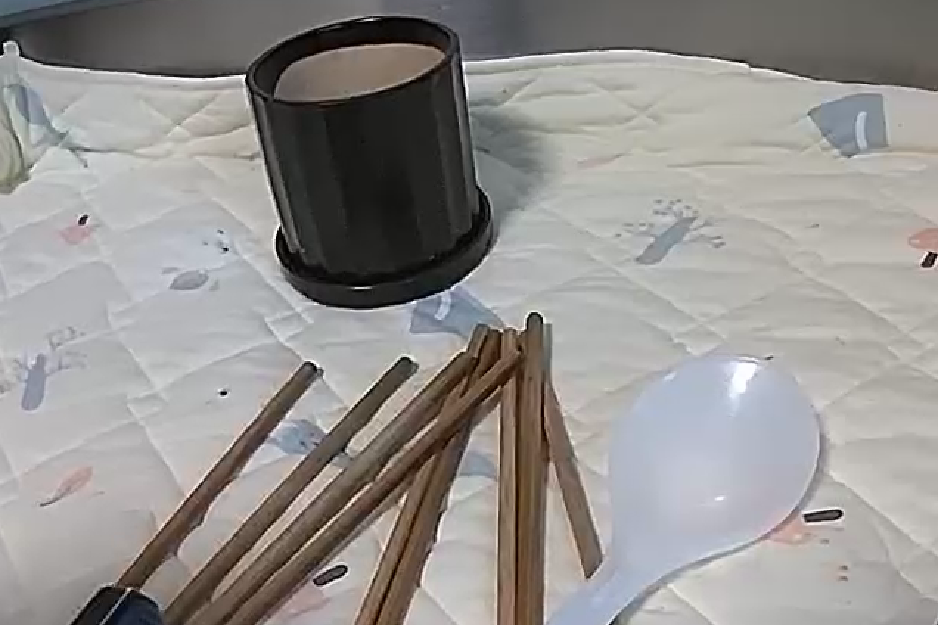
- camera range to the spoon near <714, 456>: 13.6 inches
- the black pot grasp width: 3.8 inches
- the black pot z distance from camera: 14.9 inches
